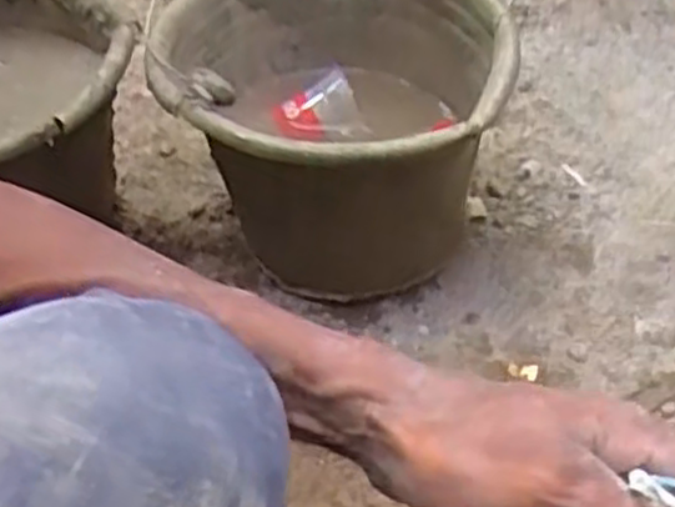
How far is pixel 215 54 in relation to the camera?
2.809 feet

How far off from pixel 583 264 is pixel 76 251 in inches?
21.78

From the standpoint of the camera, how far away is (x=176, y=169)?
3.125 feet

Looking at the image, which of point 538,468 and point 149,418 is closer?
point 149,418

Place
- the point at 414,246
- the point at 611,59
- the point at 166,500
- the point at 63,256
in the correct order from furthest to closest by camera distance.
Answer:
the point at 611,59 → the point at 414,246 → the point at 63,256 → the point at 166,500

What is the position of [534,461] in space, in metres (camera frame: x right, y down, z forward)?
(0.066, 0.069, 0.313)

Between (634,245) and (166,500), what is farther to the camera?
(634,245)

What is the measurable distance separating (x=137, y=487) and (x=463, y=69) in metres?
0.612

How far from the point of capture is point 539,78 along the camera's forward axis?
3.446 feet

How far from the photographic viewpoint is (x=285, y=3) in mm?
884

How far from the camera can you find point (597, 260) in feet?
2.702

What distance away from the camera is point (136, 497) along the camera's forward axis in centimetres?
25.5

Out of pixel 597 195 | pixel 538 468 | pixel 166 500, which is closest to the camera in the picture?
pixel 166 500

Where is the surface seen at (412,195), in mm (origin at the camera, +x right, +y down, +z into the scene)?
(58, -45, 719)

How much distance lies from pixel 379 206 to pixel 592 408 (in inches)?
17.18

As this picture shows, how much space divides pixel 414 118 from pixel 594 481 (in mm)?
611

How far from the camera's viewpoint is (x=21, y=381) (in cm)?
26.4

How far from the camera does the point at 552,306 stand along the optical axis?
81.7 centimetres

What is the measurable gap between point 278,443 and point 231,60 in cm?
60.5

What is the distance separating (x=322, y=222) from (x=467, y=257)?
136mm

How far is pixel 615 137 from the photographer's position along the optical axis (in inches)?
37.73

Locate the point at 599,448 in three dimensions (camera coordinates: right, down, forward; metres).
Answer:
(0.088, 0.066, 0.317)

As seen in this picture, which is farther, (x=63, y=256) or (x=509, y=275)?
(x=509, y=275)
